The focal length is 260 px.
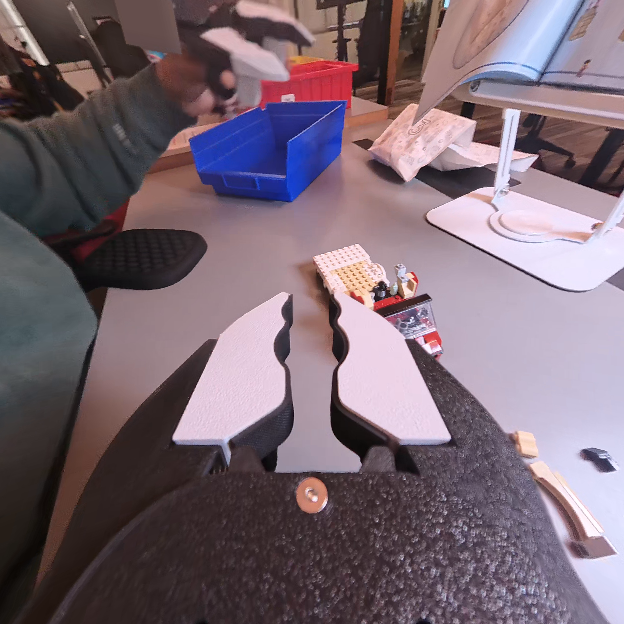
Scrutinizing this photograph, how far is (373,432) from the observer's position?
0.065 m

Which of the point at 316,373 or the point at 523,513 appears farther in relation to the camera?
the point at 316,373

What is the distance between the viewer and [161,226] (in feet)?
1.571

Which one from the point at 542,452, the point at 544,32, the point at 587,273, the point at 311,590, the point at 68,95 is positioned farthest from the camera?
the point at 68,95

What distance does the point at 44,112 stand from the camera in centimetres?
290.6

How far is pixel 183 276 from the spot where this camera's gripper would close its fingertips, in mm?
292

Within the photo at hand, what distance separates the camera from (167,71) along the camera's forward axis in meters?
0.314

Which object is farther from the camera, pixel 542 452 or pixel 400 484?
pixel 542 452

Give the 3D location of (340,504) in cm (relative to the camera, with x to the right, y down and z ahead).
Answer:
(0.5, 3.6, 4.8)

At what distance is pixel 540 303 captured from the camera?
0.920ft

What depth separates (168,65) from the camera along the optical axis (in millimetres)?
309

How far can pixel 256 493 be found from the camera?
50 millimetres

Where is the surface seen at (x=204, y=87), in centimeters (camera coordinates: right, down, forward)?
(-13.1, -27.4, 32.0)

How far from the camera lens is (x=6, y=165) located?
30.8 centimetres

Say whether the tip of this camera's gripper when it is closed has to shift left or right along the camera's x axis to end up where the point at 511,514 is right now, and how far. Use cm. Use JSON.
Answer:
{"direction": "right", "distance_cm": 3.9}

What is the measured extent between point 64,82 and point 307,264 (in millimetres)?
4688

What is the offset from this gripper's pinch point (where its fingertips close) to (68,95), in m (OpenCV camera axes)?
(-2.856, -2.532, 2.921)

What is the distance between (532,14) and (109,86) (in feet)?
1.536

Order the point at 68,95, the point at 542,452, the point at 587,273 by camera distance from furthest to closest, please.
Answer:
the point at 68,95
the point at 587,273
the point at 542,452

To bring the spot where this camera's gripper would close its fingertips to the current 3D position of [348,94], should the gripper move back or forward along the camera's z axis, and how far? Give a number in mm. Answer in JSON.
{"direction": "forward", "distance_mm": 672}

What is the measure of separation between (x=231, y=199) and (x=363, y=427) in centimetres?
55.9

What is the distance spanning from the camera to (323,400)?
0.232 m

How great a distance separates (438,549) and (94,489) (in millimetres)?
66

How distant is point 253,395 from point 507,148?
462mm

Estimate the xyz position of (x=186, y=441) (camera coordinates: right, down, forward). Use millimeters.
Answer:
(-30, 31, 63)

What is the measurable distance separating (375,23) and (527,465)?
408.7 centimetres
